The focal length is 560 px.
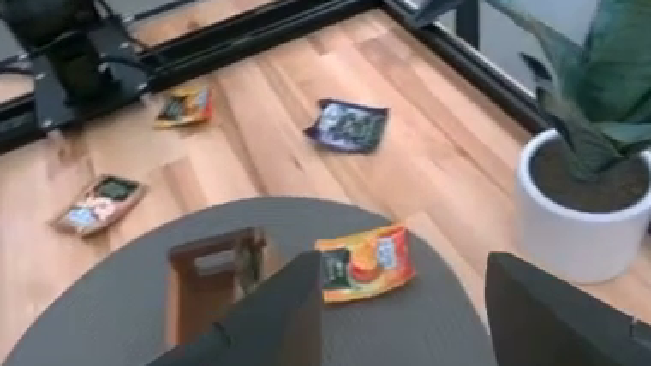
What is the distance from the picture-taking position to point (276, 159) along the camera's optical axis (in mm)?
548

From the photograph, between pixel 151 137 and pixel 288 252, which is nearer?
pixel 288 252

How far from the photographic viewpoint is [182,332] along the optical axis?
382 mm

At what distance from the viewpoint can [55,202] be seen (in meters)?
0.562

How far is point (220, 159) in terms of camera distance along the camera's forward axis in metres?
0.562

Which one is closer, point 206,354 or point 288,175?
point 206,354

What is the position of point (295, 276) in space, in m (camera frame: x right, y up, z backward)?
(-0.005, -0.015, -0.091)

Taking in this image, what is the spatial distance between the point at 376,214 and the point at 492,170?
0.373 feet

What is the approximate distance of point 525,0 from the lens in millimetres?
2234

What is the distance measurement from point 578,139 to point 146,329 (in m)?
0.341

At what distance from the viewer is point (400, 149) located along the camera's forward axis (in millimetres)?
529

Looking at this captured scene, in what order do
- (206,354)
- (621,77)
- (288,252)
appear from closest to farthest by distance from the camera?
(206,354) → (621,77) → (288,252)

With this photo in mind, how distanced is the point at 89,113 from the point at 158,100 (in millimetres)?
75

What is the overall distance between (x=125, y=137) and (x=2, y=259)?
17.1 centimetres

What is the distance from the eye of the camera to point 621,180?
0.365 metres

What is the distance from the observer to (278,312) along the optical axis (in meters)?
0.077

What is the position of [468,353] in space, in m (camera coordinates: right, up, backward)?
(0.098, -0.117, -0.374)

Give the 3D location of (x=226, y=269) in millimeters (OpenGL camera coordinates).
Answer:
(-72, -64, -418)

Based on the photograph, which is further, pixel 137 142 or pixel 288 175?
pixel 137 142

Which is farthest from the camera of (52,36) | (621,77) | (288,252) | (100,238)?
(52,36)

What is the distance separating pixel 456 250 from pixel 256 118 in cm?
27.0

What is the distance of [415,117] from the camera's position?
0.557m

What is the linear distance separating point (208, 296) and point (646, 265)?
32.9cm
